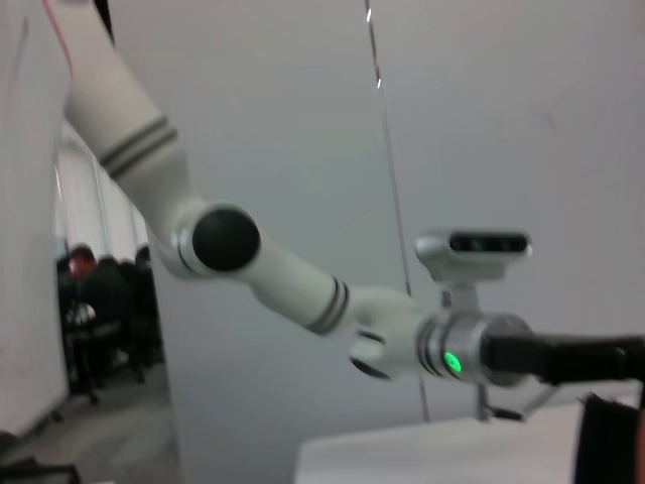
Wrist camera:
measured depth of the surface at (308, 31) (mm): 880
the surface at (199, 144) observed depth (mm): 888
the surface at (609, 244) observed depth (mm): 889
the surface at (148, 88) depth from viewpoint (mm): 886
